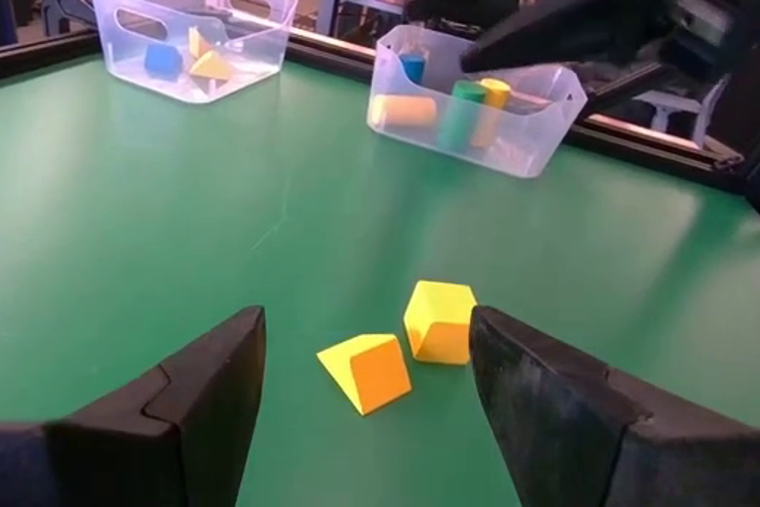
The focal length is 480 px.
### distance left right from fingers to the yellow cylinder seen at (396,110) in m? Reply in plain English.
0.052 m right.

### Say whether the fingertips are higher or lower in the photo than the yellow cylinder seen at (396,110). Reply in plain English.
The fingertips are lower in the photo.

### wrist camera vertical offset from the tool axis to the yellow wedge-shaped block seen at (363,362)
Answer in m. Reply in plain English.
Nudge it 0.067 m down.

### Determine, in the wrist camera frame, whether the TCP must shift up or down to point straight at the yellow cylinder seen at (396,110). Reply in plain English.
Up from the camera's view.

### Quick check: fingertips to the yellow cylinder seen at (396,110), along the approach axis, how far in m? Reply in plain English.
Still 0.384 m.

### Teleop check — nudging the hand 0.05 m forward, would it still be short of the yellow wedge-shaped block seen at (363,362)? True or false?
True

